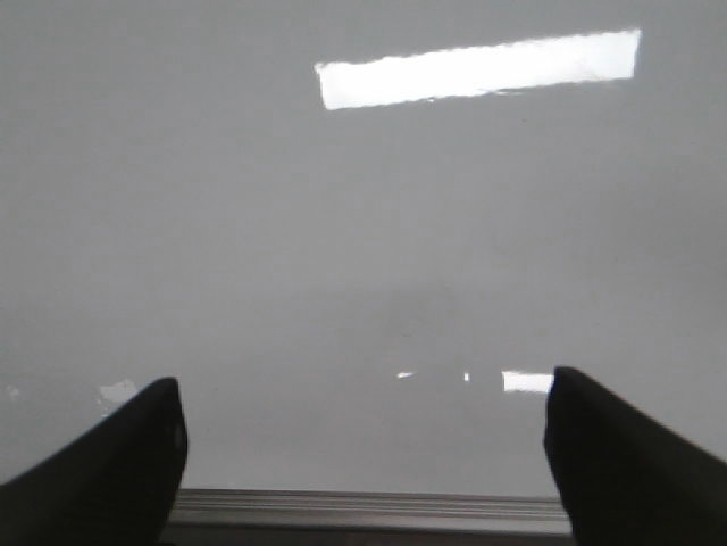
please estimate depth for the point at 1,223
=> 36.2 cm
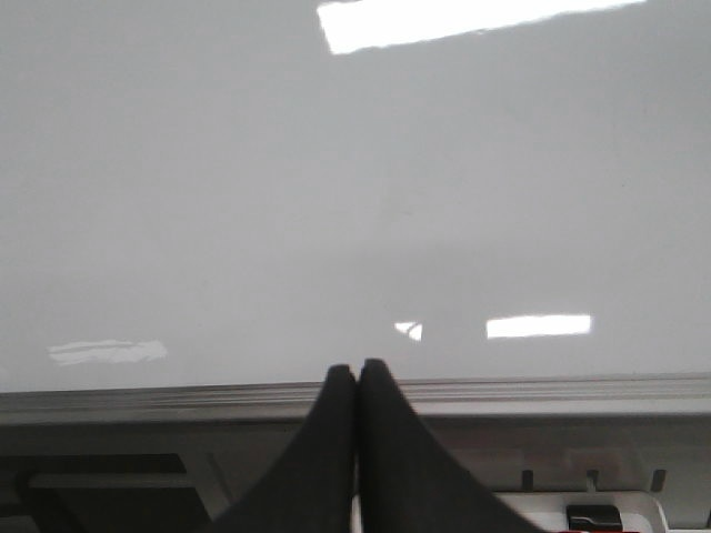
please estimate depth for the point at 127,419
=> 30.0 cm
